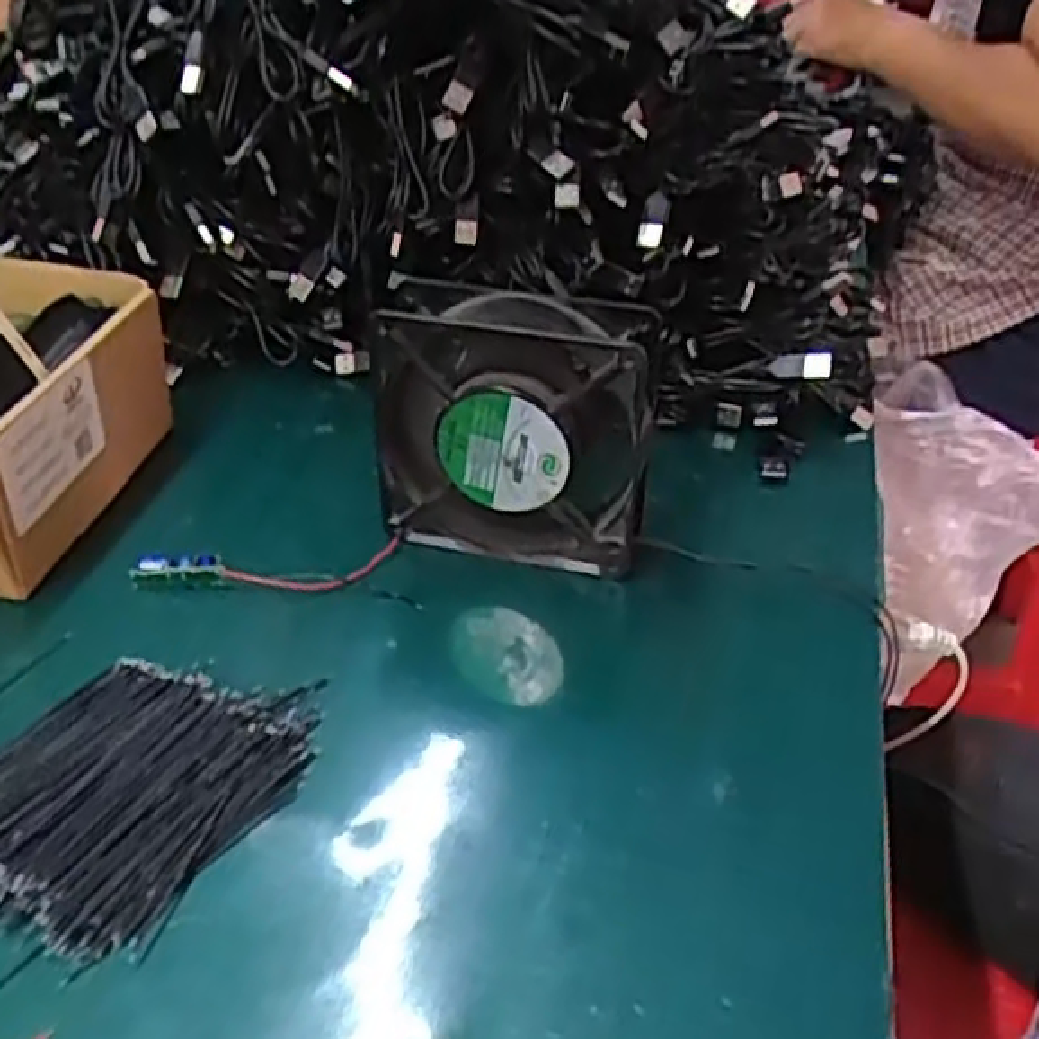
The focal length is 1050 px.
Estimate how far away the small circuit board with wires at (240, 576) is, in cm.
48.4
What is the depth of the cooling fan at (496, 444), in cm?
47.8
